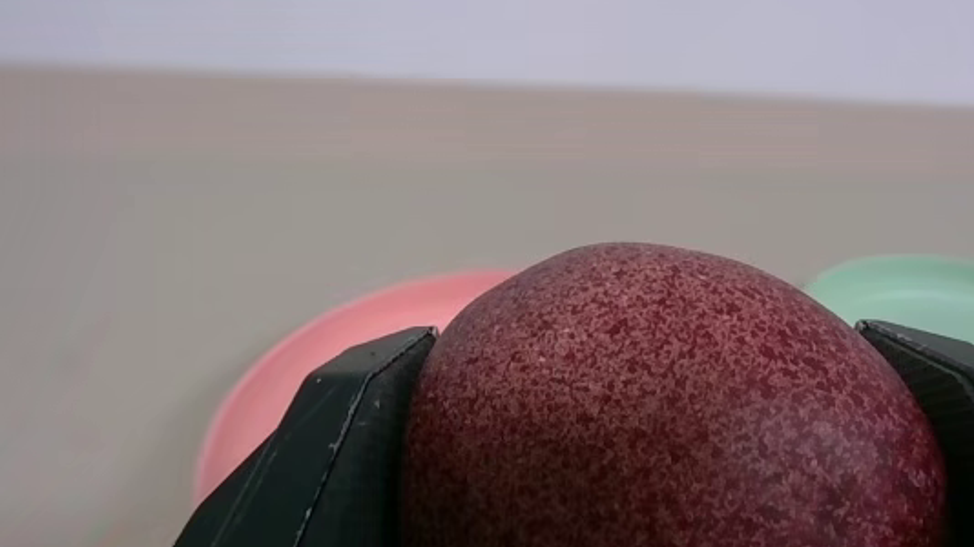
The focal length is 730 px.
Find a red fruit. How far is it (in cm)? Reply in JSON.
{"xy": [675, 484], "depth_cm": 6.4}
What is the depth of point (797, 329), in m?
0.08
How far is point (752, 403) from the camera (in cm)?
6.8
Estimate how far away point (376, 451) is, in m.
0.07
